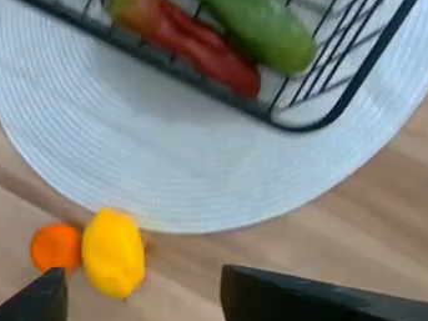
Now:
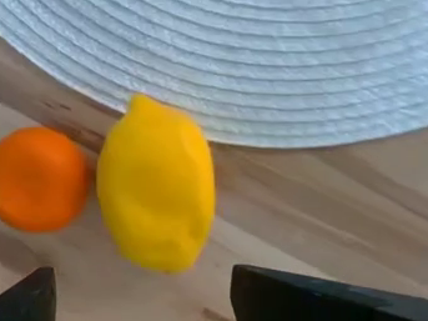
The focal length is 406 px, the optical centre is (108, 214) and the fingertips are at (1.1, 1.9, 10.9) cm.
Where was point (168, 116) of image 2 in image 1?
[117, 214]
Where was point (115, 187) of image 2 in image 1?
[88, 250]
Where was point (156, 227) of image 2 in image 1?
[107, 269]
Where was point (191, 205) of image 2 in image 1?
[123, 258]
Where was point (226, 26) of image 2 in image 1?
[151, 173]
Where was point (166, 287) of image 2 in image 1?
[130, 315]
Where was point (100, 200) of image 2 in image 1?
[83, 257]
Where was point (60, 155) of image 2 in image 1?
[66, 236]
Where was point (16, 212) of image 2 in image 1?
[44, 265]
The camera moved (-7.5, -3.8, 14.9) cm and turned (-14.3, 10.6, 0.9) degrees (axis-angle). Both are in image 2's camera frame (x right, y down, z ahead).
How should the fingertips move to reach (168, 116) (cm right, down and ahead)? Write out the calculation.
In image 1: (117, 214)
Lens distortion: small
With the camera's turn undone = (117, 214) rotated by (14.3, -10.6, -0.9) degrees = (39, 110)
Disparity in x = 39 - 168 = -129 px
Pixels from centre = 39 - 108 = -69 px
Depth = (focal length * move right - pixels from centre * move ahead) / disparity = (406 * (-7.5) - (-69) * 14.9) / (-129) = (-3045 - (-1028.1)) / (-129) = -2016.9 / (-129) = 15.6 cm
Right of the camera = (x - centre x) * depth / focal length = (168 - 108) * 15.6 / 406 = 2.3 cm
Down from the camera = (y - centre y) * depth / focal length = (116 - 214) * 15.6 / 406 = -3.8 cm
From the fingertips = (right, down, depth) - fingertips = (2.3, -3.8, 15.6) - (1.1, 1.9, 10.9) = (1.2, -5.7, 4.7) cm
If I closed now, would that point be between the fingertips? no
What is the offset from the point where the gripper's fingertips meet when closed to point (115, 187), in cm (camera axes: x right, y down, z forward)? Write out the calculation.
In image 1: (88, 250)
Lens distortion: small
With the camera's turn undone = (88, 250) rotated by (14.3, -10.6, -0.9) degrees = (10, 148)
Disparity in x = 10 - 115 = -105 px
Pixels from centre = 10 - 108 = -98 px
Depth = (focal length * move right - pixels from centre * move ahead) / disparity = (406 * (-7.5) - (-98) * 14.9) / (-105) = (-3045 - (-1460.2)) / (-105) = -1584.8 / (-105) = 15.1 cm
Right of the camera = (x - centre x) * depth / focal length = (115 - 108) * 15.1 / 406 = 0.3 cm
Down from the camera = (y - centre y) * depth / focal length = (187 - 214) * 15.1 / 406 = -1.0 cm
From the fingertips = (right, down, depth) - fingertips = (0.3, -1.0, 15.1) - (1.1, 1.9, 10.9) = (-0.8, -2.9, 4.2) cm
If I closed now, would that point be between the fingertips? no
